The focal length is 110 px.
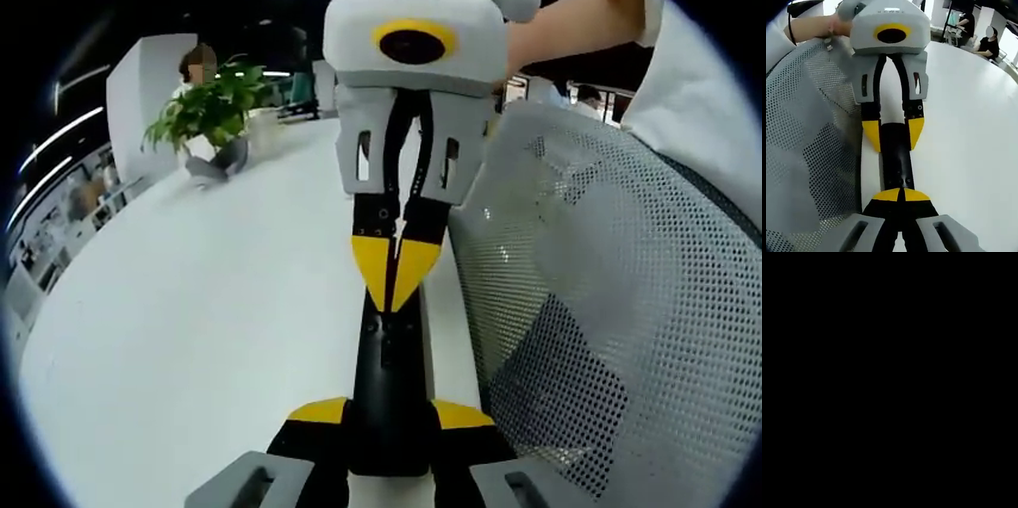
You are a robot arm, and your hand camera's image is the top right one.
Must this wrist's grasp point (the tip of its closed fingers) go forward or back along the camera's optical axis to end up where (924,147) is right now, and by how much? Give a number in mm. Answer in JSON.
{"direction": "forward", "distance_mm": 40}

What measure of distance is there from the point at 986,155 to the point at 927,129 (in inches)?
5.20

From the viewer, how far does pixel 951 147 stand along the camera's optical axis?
0.161 metres

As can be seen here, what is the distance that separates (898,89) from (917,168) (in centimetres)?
16.2

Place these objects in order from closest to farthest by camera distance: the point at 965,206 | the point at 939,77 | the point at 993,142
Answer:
1. the point at 965,206
2. the point at 993,142
3. the point at 939,77

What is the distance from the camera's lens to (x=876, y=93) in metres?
0.132

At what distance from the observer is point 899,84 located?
239 mm

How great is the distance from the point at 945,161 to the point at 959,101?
0.503 feet

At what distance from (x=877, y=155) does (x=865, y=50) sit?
13.7 centimetres

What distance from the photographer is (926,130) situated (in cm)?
17.7

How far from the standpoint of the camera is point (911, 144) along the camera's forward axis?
146 mm

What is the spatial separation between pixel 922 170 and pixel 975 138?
125mm

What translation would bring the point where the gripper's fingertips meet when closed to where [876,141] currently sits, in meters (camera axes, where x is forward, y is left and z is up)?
(0.022, 0.040, 0.045)

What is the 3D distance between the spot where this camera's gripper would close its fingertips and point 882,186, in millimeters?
38

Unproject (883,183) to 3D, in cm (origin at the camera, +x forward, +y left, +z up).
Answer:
(13.4, 1.2, -7.6)

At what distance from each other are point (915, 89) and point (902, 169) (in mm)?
99

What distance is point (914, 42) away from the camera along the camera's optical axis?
0.083 metres

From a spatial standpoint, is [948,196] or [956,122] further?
[956,122]

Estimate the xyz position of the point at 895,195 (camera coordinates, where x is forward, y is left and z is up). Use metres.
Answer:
(0.084, -0.002, -0.061)

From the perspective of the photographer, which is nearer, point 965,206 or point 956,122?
point 965,206

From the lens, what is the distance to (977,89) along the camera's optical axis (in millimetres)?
253

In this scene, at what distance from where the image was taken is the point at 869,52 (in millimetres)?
102

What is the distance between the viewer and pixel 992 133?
0.570 feet

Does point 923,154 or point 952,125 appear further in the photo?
point 952,125

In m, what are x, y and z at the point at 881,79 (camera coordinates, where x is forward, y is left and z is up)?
(0.249, 0.026, 0.112)

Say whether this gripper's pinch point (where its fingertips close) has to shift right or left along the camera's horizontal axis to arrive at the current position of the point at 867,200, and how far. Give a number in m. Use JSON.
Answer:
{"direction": "left", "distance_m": 0.055}

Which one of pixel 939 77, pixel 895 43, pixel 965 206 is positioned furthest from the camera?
pixel 939 77
